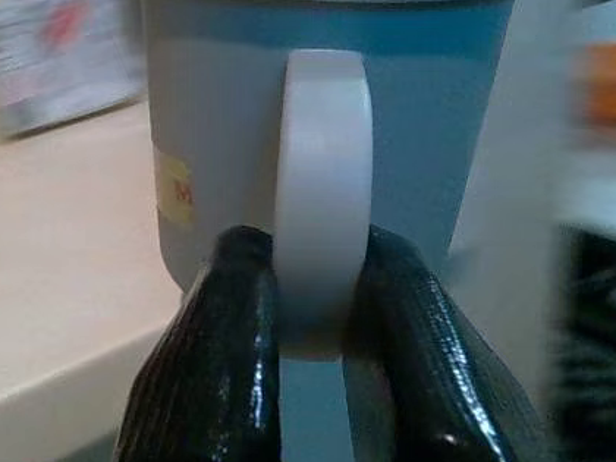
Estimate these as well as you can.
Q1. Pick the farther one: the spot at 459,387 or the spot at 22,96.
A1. The spot at 22,96.

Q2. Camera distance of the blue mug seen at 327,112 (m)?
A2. Around 0.083m.

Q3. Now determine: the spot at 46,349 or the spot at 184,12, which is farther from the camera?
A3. The spot at 46,349.

